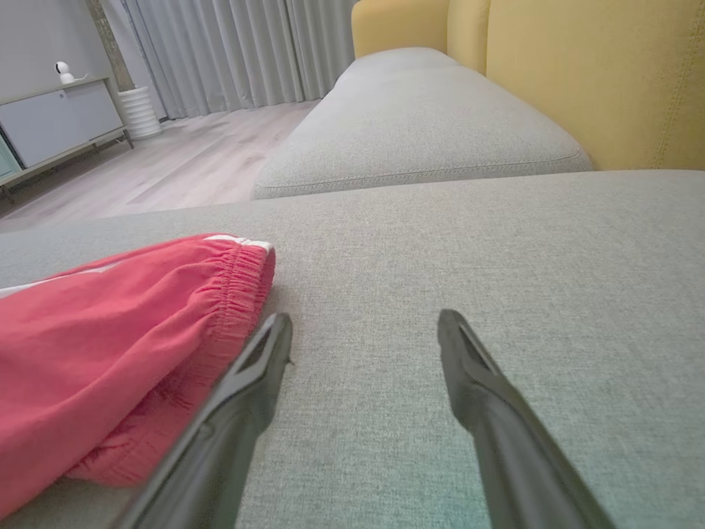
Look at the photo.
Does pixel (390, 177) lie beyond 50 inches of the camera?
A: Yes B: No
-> B: No
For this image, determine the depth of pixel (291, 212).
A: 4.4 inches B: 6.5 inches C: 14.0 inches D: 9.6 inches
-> C: 14.0 inches
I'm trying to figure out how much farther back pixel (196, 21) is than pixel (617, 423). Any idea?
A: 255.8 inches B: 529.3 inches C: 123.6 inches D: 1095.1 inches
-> C: 123.6 inches
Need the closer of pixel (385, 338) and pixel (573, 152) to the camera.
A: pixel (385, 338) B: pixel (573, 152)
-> A: pixel (385, 338)
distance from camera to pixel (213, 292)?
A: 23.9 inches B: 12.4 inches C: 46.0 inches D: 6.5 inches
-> D: 6.5 inches
